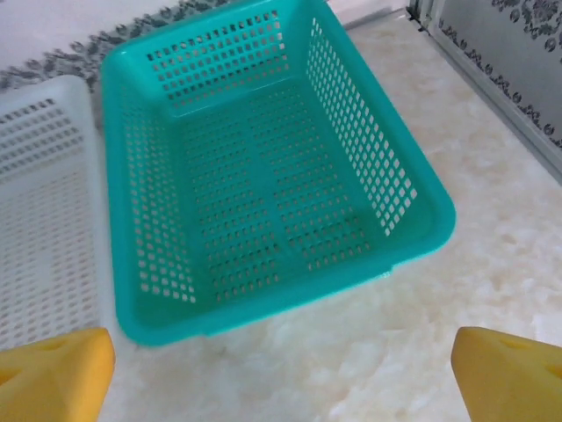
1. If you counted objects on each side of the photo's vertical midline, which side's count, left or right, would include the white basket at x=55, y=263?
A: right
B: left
B: left
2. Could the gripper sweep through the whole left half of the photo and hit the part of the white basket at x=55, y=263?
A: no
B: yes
B: yes
